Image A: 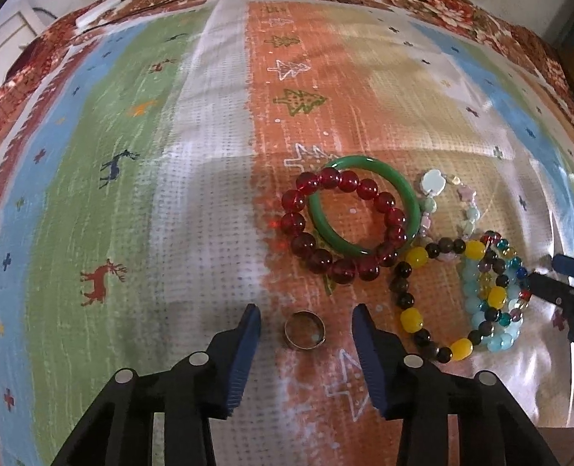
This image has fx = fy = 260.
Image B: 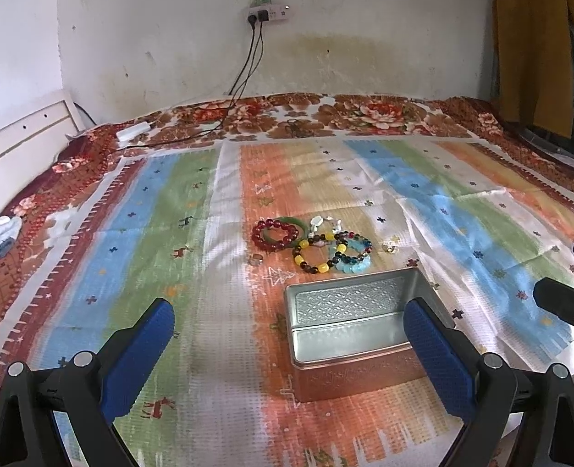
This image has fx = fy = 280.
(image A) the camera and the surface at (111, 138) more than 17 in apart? No
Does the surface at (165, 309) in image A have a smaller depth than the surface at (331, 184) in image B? Yes
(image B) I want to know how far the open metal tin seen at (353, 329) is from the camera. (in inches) 11.3 in
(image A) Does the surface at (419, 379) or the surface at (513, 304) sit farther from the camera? The surface at (513, 304)
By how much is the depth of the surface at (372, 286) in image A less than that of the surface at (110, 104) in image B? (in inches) 33.7 in
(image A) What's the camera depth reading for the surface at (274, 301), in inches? 4.9 in
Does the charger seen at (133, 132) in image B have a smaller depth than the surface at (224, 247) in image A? No
